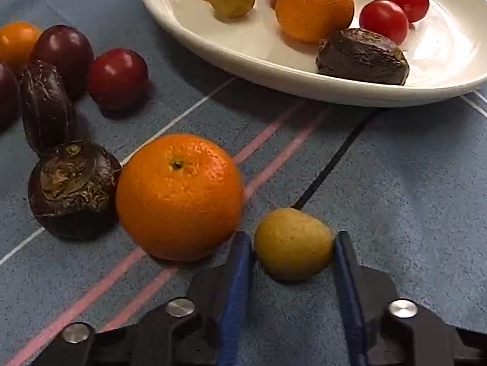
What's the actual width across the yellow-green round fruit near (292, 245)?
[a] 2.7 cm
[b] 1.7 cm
a
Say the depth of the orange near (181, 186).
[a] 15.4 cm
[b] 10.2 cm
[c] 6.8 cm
b
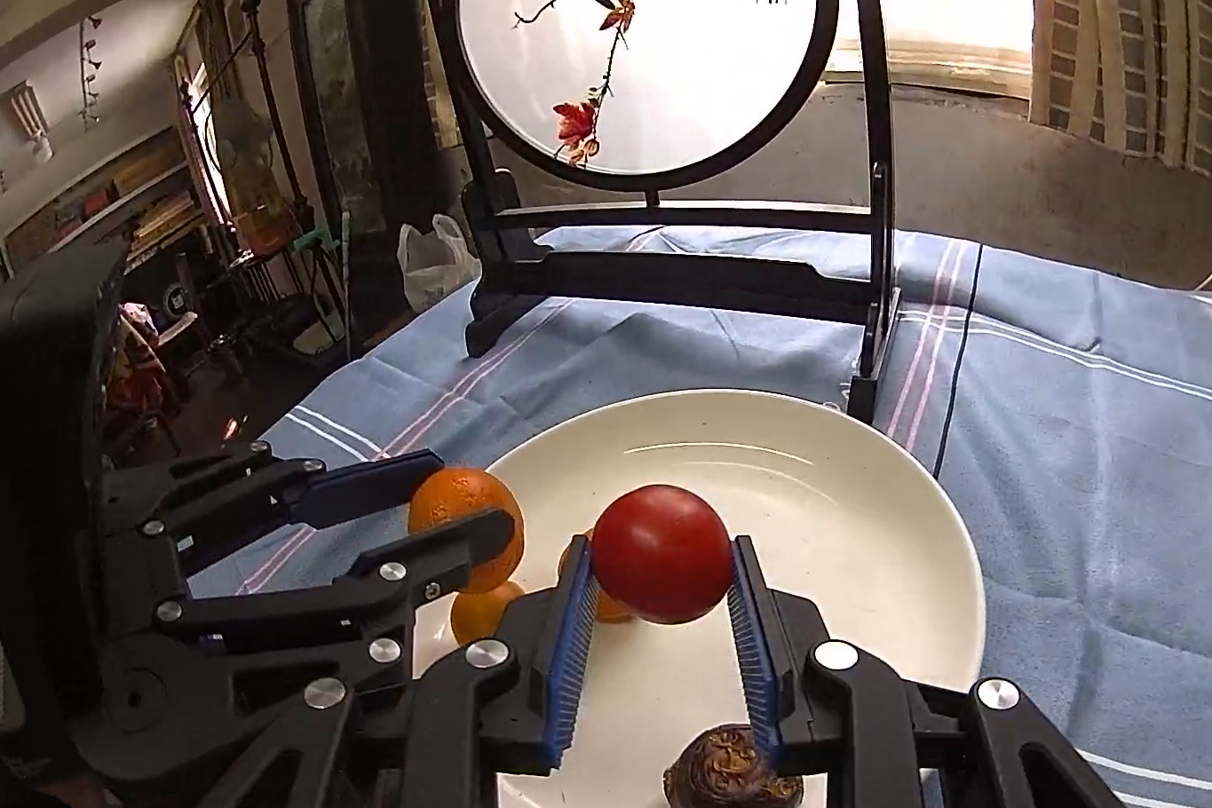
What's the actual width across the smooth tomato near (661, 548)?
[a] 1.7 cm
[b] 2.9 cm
b
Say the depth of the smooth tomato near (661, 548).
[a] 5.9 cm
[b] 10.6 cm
b
